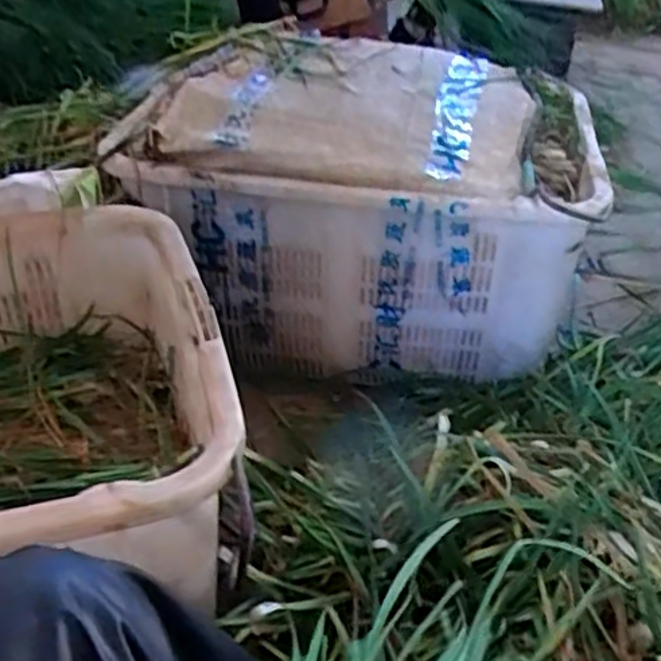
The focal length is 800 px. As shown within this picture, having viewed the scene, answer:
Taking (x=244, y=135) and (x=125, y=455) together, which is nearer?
(x=125, y=455)

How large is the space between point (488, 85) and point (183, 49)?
1.653ft

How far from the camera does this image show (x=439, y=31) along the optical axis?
2004 mm

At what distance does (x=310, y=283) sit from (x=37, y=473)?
0.432 metres

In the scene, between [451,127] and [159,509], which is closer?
[159,509]

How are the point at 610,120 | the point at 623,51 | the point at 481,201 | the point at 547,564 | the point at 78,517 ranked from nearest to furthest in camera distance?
the point at 78,517 → the point at 547,564 → the point at 481,201 → the point at 610,120 → the point at 623,51

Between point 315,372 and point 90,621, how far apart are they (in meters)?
0.811

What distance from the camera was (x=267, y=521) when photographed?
872mm

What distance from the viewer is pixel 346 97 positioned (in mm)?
1108

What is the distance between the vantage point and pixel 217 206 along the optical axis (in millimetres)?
1046

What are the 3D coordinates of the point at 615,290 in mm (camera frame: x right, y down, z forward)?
(513, -73, 1415)

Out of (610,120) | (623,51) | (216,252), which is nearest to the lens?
(216,252)

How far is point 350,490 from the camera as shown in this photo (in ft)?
2.982

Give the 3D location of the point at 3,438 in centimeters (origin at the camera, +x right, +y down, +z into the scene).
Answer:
(-35.4, 11.7, 89.1)

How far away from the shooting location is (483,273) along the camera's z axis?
3.366 feet

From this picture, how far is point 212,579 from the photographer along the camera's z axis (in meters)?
0.681

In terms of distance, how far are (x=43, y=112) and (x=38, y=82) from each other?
66.6cm

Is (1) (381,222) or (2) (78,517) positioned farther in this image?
(1) (381,222)

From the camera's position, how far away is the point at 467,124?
1066 mm

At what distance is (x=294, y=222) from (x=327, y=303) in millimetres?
144

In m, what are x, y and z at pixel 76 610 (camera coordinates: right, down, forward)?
(-0.121, 0.134, 0.392)

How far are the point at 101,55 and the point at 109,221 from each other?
5.000 ft

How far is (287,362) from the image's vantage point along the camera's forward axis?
3.918 feet
